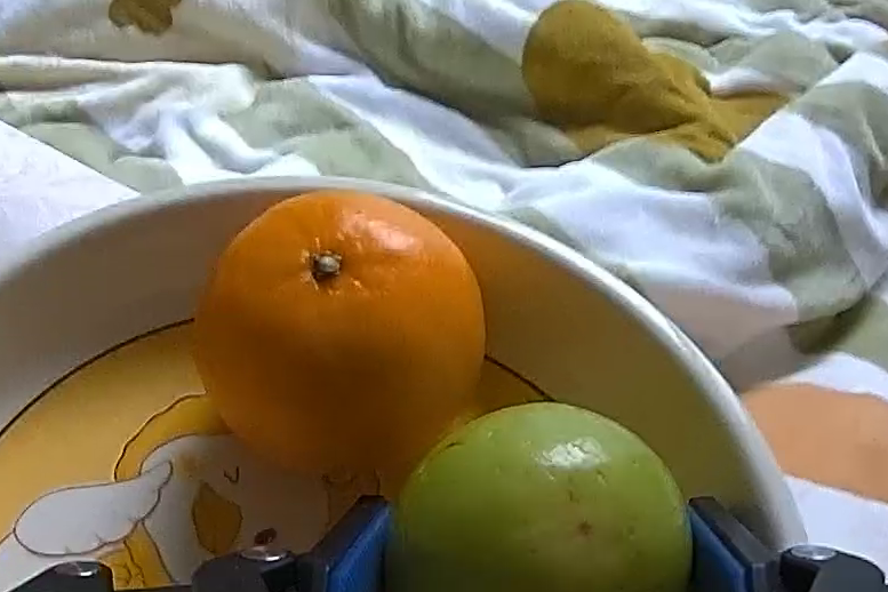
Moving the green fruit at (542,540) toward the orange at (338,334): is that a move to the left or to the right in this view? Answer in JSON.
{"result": "left"}
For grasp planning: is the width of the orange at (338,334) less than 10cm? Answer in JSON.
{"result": true}
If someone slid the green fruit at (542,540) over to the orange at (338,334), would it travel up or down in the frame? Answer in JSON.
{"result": "up"}
